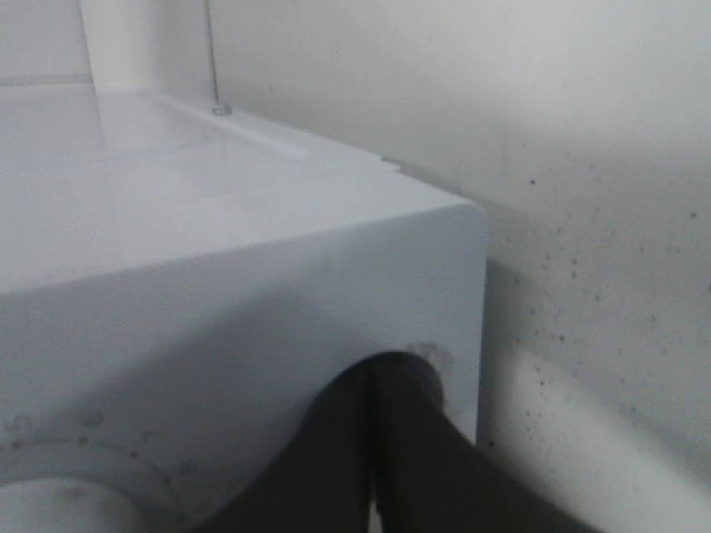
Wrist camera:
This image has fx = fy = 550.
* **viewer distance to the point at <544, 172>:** 4.7 in
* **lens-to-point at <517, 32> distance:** 4.7 in
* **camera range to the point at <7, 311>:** 2.8 in
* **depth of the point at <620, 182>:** 4.1 in
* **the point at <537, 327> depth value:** 5.0 in
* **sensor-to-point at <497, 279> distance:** 5.3 in
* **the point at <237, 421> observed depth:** 3.6 in
